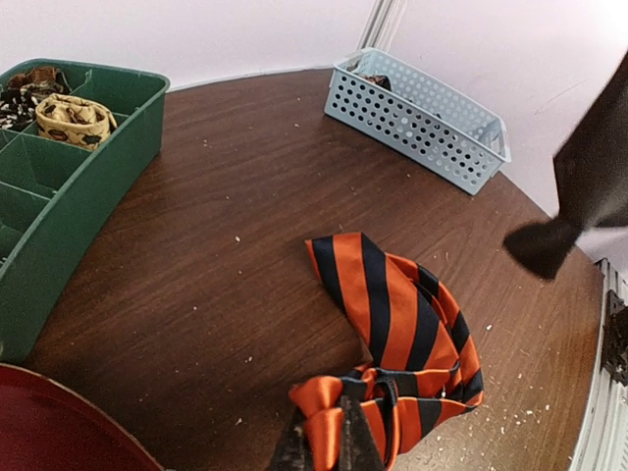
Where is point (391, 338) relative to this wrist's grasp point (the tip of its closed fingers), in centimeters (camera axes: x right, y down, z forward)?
(5.2, 2.0, 15.2)

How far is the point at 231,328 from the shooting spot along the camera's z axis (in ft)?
0.79

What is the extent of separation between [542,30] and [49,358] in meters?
0.83

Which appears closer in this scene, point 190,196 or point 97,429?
point 97,429

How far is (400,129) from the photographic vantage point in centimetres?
45.0

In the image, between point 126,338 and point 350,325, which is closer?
point 126,338

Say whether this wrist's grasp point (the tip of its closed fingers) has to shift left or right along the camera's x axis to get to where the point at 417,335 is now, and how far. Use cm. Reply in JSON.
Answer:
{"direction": "right", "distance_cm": 7.0}

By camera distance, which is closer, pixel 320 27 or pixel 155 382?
pixel 155 382

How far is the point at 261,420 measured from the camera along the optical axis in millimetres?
204

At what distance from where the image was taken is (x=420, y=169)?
0.47 meters

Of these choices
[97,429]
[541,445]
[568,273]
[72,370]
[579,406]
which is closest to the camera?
[97,429]

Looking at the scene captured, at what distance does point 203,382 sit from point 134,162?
0.21 m

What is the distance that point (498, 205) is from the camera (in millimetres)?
483

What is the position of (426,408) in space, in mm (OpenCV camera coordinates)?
(55, 87, 156)

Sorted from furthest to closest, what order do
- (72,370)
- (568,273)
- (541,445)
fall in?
(568,273) → (541,445) → (72,370)

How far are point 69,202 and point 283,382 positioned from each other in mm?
200

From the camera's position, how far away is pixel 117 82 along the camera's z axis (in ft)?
0.93

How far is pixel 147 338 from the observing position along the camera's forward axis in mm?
213

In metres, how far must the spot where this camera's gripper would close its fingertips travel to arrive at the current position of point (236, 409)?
0.14

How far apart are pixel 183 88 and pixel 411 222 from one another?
0.38 m

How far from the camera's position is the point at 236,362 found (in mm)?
225

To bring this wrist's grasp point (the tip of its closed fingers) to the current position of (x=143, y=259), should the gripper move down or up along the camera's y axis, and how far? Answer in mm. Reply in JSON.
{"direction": "up", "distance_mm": 40}

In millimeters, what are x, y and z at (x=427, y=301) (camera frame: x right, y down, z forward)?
(80, 44, 243)

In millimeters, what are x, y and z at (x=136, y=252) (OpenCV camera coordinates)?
(-160, 7, 252)

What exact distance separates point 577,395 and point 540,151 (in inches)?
18.83

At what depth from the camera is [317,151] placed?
0.42 m

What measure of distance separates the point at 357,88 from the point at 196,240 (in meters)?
0.31
